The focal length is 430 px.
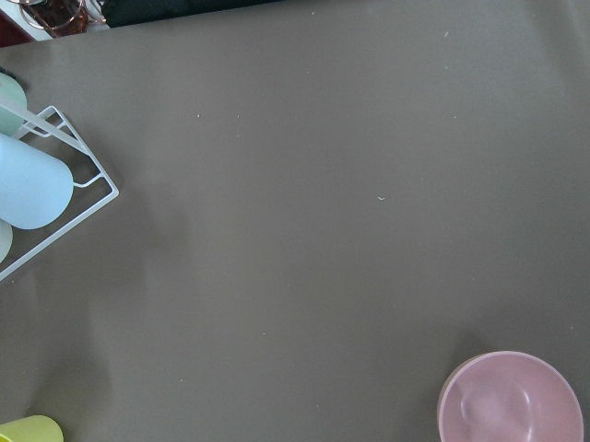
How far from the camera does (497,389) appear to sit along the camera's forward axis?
440mm

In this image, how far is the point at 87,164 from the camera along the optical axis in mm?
493

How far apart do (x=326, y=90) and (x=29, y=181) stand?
321mm

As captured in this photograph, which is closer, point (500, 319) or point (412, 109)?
point (500, 319)

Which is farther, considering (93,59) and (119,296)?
(93,59)

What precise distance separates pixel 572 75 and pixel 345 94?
0.267 metres

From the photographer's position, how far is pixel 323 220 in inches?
18.90

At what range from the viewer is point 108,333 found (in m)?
0.467

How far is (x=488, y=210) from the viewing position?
1.570 ft

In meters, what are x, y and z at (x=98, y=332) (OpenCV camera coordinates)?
(-0.215, 0.119, 0.468)

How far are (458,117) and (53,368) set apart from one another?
1.743ft

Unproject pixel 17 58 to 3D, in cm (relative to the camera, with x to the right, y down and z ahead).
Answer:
(-33.5, -20.0, 51.5)

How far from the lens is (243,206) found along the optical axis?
1.588 ft

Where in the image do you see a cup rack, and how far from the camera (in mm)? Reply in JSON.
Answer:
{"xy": [91, 208], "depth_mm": 476}

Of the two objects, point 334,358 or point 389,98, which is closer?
point 334,358

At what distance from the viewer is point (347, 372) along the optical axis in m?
0.457

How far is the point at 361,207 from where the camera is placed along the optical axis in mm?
481

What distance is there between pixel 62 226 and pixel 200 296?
0.583ft
